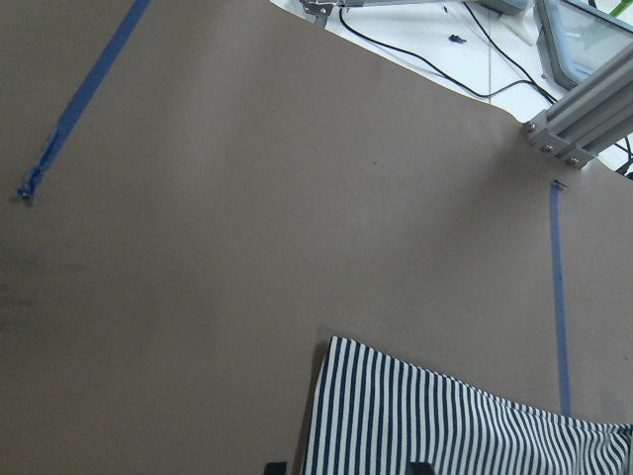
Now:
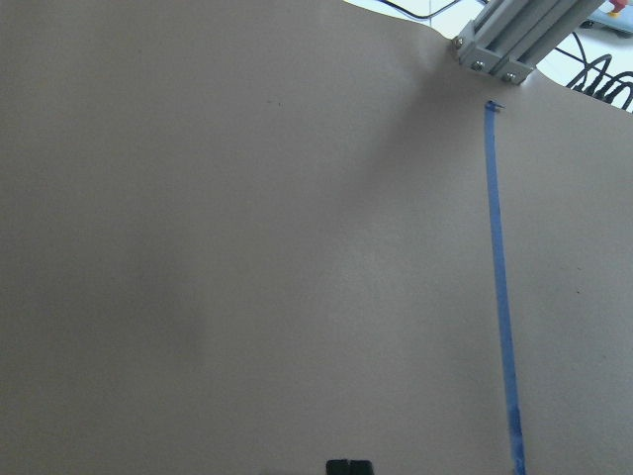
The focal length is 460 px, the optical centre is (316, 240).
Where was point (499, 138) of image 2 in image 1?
[562, 213]
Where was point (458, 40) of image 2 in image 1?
[531, 125]
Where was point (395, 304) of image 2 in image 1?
[473, 349]
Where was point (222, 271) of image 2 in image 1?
[334, 302]
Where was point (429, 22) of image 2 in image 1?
[489, 100]
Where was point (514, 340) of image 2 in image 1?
[573, 395]
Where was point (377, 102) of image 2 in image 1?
[461, 171]
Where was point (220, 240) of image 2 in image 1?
[333, 276]
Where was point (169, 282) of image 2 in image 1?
[293, 306]
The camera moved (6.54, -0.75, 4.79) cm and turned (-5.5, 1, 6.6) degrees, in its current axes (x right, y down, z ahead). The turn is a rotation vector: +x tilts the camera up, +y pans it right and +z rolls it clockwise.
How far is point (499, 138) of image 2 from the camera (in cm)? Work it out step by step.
Match in image 1: (562, 213)
Lens distortion: small
With the camera's turn undone = (562, 213) rotated by (5.5, -1, -6.6) degrees = (548, 141)
Disparity in x = 548 - 499 = 49 px
Pixels from centre = 548 - 316 = 232 px
Depth = (focal length × move right - pixels from centre × move ahead) / disparity = (460 × 6.54 - 232 × 4.79) / 49 = (3008.4 - 1111.28) / 49 = 1897.12 / 49 = 38.7 cm
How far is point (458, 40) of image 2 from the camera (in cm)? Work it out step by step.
Match in image 1: (531, 125)
Lens distortion: small
With the camera's turn undone = (531, 125) rotated by (5.5, -1, -6.6) degrees = (510, 54)
Disparity in x = 510 - 458 = 52 px
Pixels from centre = 510 - 316 = 194 px
Depth = (focal length × move right - pixels from centre × move ahead) / disparity = (460 × 6.54 - 194 × 4.79) / 52 = (3008.4 - 929.26) / 52 = 2079.14 / 52 = 40.0 cm
